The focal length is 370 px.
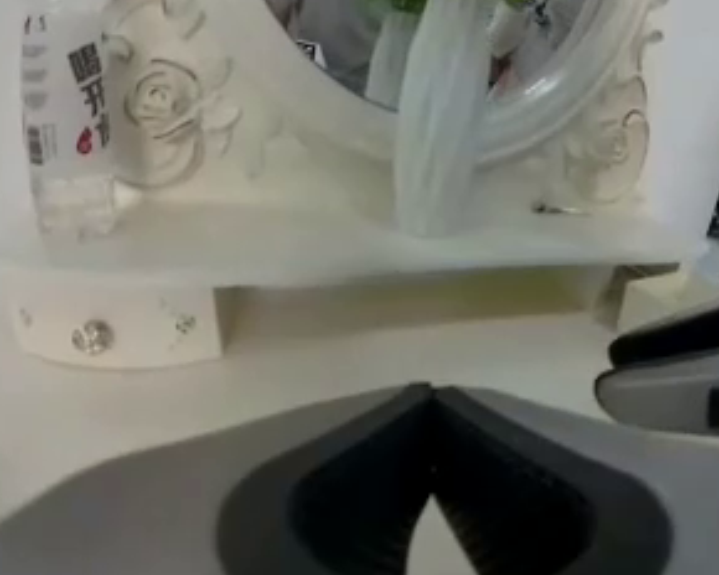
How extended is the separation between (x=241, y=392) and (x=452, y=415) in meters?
0.218

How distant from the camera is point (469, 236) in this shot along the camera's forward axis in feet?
1.107

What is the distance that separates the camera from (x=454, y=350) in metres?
0.337

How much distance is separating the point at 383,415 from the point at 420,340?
258 mm

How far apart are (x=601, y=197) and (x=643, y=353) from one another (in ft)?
1.116

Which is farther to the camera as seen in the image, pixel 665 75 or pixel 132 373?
pixel 665 75

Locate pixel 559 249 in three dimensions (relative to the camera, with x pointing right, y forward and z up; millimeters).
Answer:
(189, 323, 31)

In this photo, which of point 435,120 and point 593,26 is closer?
point 435,120

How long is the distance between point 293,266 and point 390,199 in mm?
152

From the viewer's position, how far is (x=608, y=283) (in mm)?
370

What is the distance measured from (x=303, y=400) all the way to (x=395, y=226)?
0.546ft

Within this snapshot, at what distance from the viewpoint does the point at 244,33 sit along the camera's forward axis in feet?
0.875

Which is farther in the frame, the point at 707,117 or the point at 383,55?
the point at 707,117

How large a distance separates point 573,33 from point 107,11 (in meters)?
0.496

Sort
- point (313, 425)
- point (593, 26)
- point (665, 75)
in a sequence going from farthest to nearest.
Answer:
point (665, 75)
point (593, 26)
point (313, 425)

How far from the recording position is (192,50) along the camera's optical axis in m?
0.271

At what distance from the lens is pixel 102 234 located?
0.896 feet

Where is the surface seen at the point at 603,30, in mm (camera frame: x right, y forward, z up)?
(276, 304, 290)

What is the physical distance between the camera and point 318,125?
1.046ft

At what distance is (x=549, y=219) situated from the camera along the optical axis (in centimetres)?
40.1

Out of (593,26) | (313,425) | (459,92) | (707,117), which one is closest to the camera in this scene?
(313,425)

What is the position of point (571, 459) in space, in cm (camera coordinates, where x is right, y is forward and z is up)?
(4.1, 6.7, -3.7)

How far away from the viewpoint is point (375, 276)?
28.5 centimetres
